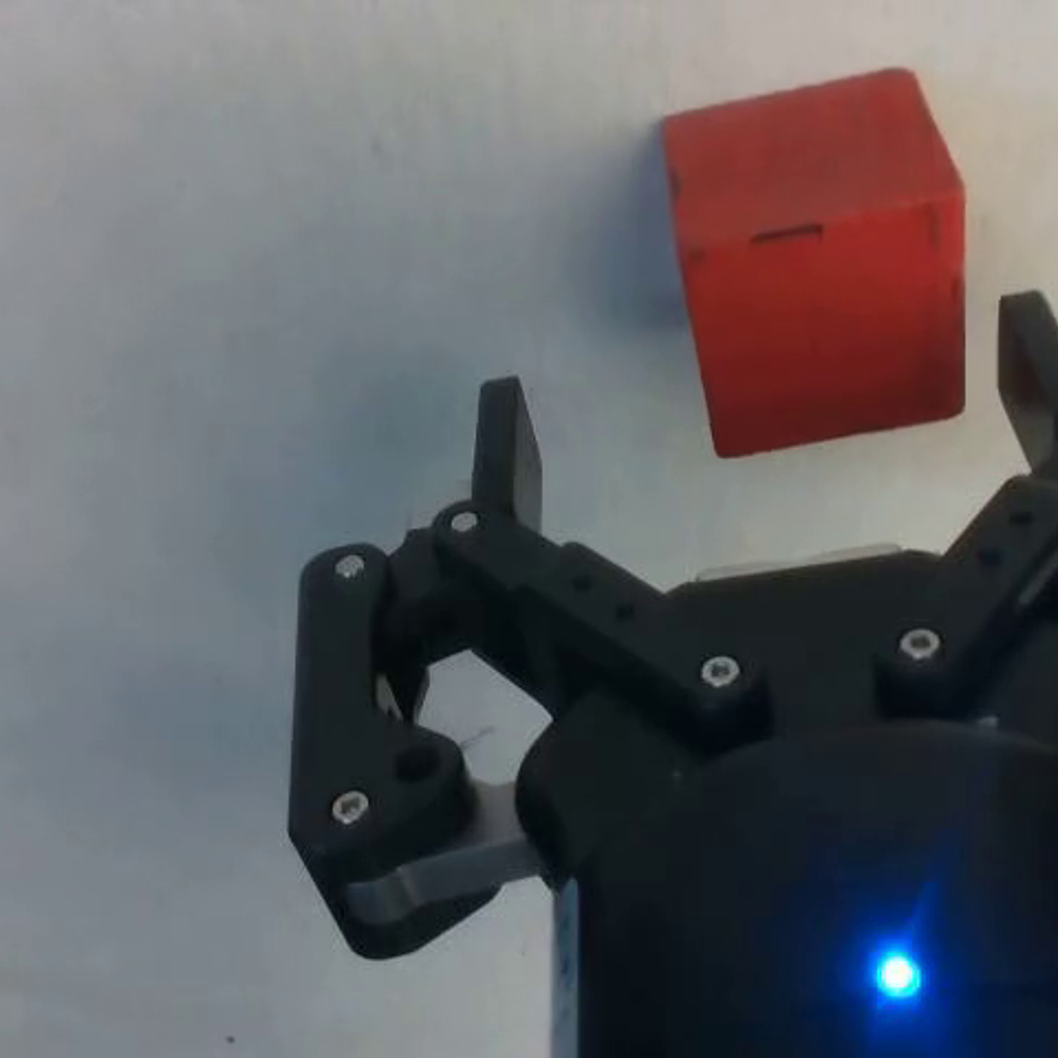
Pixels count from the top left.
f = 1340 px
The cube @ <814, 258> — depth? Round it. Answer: About 23 centimeters.
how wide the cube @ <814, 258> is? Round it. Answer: About 5 centimeters.
